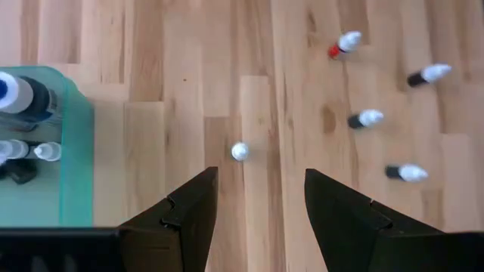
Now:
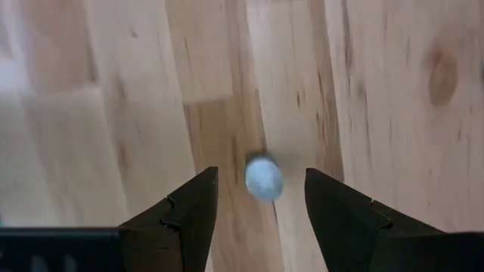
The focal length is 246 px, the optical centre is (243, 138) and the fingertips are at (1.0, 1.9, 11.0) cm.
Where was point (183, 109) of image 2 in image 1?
[203, 119]
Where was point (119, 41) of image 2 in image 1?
[177, 82]
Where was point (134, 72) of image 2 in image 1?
[181, 98]
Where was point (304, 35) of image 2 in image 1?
[265, 93]
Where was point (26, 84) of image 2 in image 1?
[127, 97]
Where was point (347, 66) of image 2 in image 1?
[284, 110]
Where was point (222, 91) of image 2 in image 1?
[224, 114]
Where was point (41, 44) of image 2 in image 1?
[139, 79]
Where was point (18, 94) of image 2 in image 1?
[122, 101]
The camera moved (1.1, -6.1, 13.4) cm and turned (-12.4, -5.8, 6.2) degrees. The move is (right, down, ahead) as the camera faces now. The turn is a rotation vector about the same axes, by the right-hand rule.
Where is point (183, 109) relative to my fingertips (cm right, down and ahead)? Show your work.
In image 1: (203, 119)
Lens distortion: small
With the camera's turn undone = (203, 119) rotated by (12.4, 5.8, -6.2) degrees = (222, 68)
Disparity in y = 68 - 109 = -41 px
Pixels from centre = 68 - 138 = -70 px
Depth = (focal length * move down - pixels from centre * move ahead) / disparity = (246 * (-6.1) - (-70) * 13.4) / (-41) = (-1500.6 - (-938)) / (-41) = -562.6 / (-41) = 13.7 cm
Right of the camera = (x - centre x) * depth / focal length = (183 - 243) * 13.7 / 246 = -3.3 cm
Down from the camera = (y - centre y) * depth / focal length = (109 - 138) * 13.7 / 246 = -1.6 cm
From the fingertips = (right, down, depth) - fingertips = (-3.3, -1.6, 13.7) - (1.0, 1.9, 11.0) = (-4.3, -3.5, 2.7) cm
Is that point where the fingertips would close? no
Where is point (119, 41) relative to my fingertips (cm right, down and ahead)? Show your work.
In image 1: (177, 82)
Lens distortion: small
With the camera's turn undone = (177, 82) rotated by (12.4, 5.8, -6.2) degrees = (190, 31)
Disparity in x = 190 - 119 = 71 px
Pixels from centre = 190 - 243 = -53 px
Depth = (focal length * move right - pixels from centre * move ahead) / disparity = (246 * 1.1 - (-53) * 13.4) / 71 = (270.6 - (-710.2)) / 71 = 980.8 / 71 = 13.8 cm
Right of the camera = (x - centre x) * depth / focal length = (119 - 243) * 13.8 / 246 = -7.0 cm
Down from the camera = (y - centre y) * depth / focal length = (41 - 138) * 13.8 / 246 = -5.4 cm
From the fingertips = (right, down, depth) - fingertips = (-7.0, -5.4, 13.8) - (1.0, 1.9, 11.0) = (-8.0, -7.3, 2.8) cm
Is that point where the fingertips would close? no
